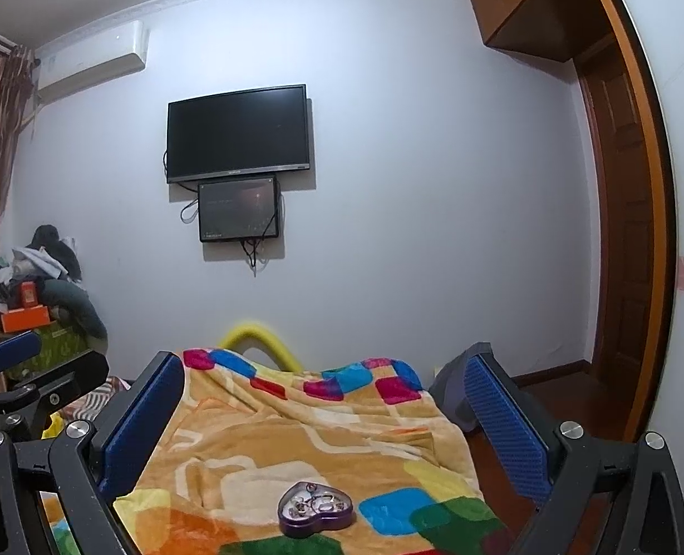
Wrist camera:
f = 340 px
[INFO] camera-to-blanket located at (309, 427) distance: 0.63 m.
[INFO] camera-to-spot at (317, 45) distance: 1.53 m.
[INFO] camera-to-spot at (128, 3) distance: 1.35 m.
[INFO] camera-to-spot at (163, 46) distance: 1.46 m.
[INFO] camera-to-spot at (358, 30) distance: 1.54 m.
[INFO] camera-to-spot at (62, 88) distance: 1.38 m.
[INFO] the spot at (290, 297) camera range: 1.68 m.
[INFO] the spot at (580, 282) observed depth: 1.80 m.
